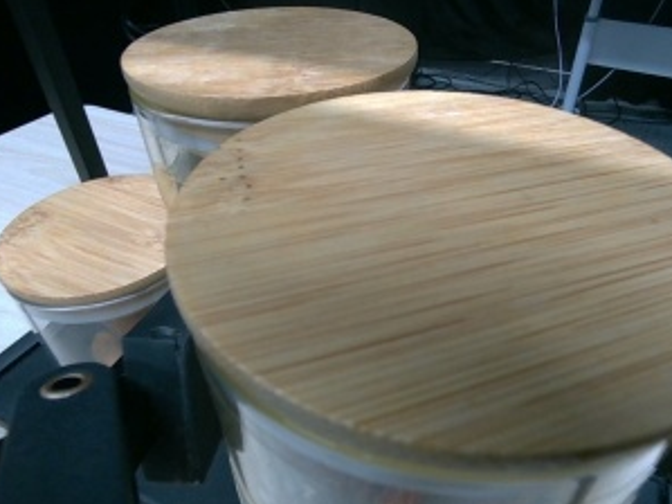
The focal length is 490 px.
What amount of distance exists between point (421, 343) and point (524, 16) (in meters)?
2.072

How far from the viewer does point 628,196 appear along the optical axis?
7.5 cm

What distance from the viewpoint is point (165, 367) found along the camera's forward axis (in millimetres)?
77

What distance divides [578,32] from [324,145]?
1.960 m

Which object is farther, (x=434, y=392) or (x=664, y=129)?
(x=664, y=129)

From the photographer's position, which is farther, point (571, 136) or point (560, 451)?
point (571, 136)

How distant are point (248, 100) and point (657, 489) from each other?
19.9cm

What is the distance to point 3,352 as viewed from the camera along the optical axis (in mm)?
246

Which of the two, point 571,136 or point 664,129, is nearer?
point 571,136

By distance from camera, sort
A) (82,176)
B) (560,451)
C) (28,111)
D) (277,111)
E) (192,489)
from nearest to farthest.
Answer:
(560,451)
(277,111)
(192,489)
(82,176)
(28,111)

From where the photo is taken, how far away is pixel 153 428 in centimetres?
8.0

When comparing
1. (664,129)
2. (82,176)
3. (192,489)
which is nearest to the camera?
(192,489)

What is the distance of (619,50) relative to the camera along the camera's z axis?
1.525 metres

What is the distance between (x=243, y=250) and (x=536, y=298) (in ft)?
0.127

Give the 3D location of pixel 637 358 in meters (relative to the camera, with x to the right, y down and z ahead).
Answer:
(0.034, 0.012, 0.053)

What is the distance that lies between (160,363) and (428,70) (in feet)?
7.413

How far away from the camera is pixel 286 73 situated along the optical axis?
9.6cm

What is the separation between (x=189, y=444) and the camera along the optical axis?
0.259 ft

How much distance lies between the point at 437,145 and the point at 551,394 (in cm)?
5.0

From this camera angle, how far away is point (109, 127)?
47.4cm

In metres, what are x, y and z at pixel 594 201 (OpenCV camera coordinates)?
(0.041, -0.008, 0.074)

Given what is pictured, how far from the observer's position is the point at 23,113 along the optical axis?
49.50 inches

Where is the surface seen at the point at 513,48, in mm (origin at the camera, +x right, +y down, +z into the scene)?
(715, -817, 1896)
